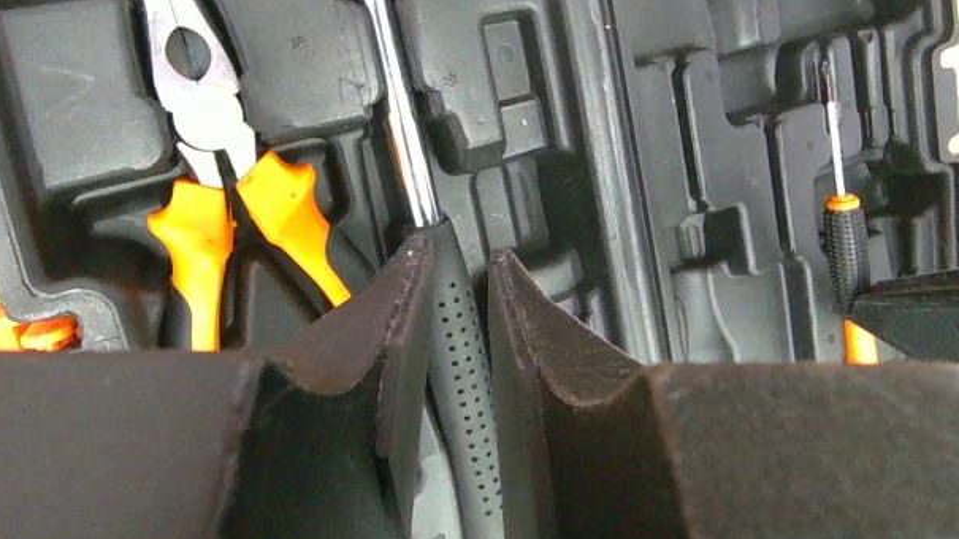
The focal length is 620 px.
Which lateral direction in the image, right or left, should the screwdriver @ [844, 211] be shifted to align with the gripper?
left
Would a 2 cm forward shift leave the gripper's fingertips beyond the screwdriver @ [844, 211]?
no
